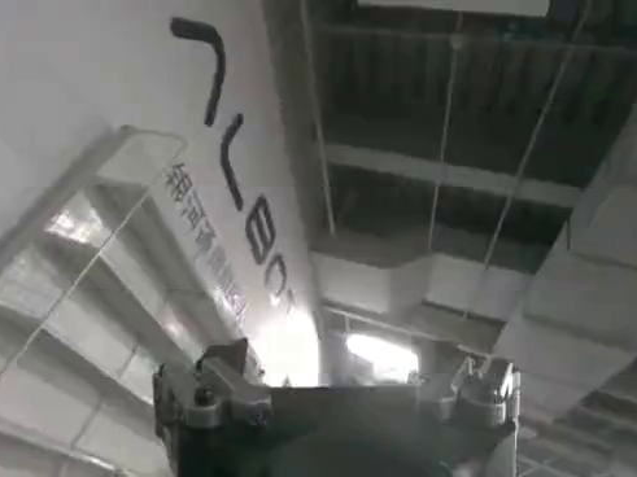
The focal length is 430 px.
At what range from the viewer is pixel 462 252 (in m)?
4.733

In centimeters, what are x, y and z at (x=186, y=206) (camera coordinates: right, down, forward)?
(-85.7, -20.5, 277.1)

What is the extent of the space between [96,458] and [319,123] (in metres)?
3.192

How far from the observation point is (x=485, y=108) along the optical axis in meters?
4.077

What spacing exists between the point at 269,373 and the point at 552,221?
11.558ft

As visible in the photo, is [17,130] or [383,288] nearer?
[17,130]

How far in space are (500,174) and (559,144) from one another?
1.874 feet

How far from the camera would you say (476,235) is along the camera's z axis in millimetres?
4811

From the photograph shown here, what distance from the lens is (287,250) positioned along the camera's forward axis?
4.678m

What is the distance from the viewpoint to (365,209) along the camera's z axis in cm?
574.5

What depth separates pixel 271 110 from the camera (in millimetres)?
3557

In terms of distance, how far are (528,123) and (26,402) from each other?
13.926 ft

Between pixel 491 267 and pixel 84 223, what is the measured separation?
3875 mm

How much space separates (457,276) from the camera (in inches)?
195.16

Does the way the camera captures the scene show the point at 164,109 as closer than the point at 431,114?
Yes

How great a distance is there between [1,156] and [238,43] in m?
1.732

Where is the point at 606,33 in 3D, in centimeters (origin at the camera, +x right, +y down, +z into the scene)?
(203.3, -145.0, 305.9)

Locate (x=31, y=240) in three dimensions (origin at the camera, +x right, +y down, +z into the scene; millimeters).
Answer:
(-1183, 8, 1740)

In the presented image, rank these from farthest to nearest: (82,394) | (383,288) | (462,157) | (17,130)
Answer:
1. (383,288)
2. (462,157)
3. (82,394)
4. (17,130)

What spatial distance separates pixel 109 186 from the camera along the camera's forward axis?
6.462 ft

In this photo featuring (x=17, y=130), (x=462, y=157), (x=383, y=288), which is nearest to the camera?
(x=17, y=130)

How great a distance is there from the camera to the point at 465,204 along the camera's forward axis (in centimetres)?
466.1

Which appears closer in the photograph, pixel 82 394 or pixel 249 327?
pixel 82 394
